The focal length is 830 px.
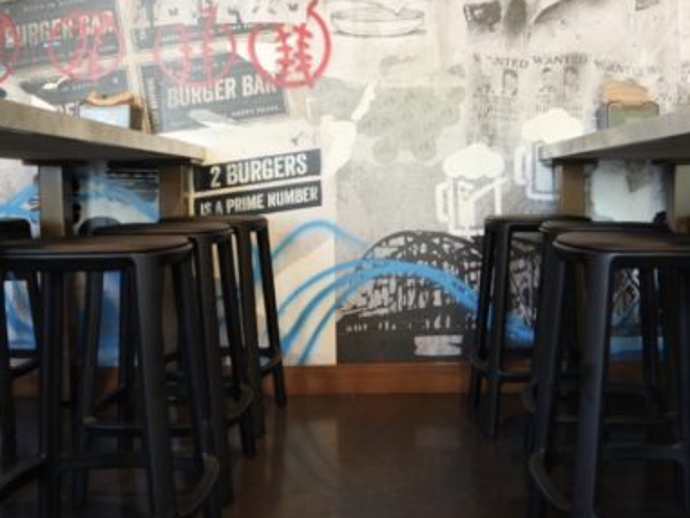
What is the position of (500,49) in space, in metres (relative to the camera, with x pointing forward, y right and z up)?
(3.30, 0.63, 0.84)

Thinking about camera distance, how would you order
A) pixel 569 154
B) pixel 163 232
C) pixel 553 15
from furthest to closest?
pixel 553 15 → pixel 569 154 → pixel 163 232

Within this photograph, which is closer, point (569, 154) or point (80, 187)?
point (569, 154)

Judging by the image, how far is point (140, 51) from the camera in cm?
339

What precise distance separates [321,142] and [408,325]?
2.69 ft

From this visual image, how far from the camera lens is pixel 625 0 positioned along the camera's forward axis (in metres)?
3.28

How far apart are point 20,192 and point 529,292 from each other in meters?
2.12

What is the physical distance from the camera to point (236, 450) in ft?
8.99

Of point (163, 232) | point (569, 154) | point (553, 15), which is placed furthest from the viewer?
point (553, 15)

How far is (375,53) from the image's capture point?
3.32m

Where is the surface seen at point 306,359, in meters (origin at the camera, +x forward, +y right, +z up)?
(3.41, -0.15, -0.41)

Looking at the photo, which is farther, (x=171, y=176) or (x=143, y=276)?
(x=171, y=176)

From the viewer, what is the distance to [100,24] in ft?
11.1

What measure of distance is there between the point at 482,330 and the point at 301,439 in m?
0.78

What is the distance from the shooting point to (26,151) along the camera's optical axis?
249 cm

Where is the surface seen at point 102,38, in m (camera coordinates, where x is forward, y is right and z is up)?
(3.39, -0.97, 0.89)

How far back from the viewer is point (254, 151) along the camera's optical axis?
11.1 ft

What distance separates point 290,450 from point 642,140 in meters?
1.48

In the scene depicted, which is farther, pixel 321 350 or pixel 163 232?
pixel 321 350

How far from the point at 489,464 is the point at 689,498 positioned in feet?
2.17

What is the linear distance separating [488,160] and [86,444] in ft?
5.98

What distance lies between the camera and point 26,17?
11.1ft

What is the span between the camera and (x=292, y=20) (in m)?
3.33
